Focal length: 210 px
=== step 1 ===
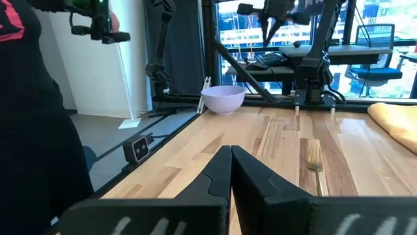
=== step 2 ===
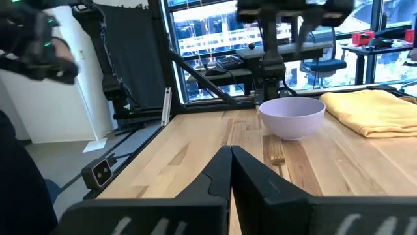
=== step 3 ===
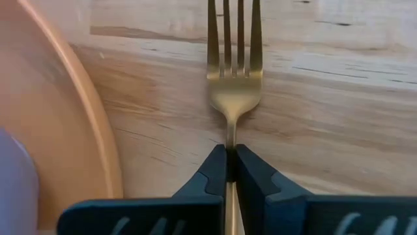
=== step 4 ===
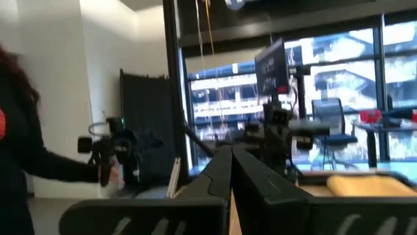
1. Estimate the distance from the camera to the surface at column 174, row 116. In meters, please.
Approx. 0.809 m
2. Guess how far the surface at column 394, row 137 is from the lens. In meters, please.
Approx. 3.162 m
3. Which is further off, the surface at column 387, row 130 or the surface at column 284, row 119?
The surface at column 387, row 130
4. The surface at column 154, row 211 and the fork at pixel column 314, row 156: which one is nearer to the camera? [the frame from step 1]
The surface at column 154, row 211
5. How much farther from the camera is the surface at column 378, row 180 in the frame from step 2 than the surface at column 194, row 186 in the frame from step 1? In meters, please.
0.275 m
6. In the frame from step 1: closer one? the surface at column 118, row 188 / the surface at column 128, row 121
The surface at column 118, row 188
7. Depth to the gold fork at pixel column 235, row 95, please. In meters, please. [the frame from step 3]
Approx. 0.098 m
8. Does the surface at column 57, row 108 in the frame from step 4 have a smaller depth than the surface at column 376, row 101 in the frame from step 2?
No
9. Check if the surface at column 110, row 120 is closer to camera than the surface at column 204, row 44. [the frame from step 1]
No
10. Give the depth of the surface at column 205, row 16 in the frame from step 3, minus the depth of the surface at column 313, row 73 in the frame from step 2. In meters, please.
-3.161 m
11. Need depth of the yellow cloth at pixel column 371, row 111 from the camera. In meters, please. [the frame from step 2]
Approx. 0.556 m
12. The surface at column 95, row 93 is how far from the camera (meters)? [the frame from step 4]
Approx. 2.802 m
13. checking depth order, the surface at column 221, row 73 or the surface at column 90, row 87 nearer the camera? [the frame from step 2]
The surface at column 221, row 73
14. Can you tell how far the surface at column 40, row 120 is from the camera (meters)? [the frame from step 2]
Approx. 2.869 m
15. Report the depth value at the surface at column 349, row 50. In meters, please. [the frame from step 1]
Approx. 1.136 m
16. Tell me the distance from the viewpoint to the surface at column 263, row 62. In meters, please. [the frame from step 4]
Approx. 1.502 m
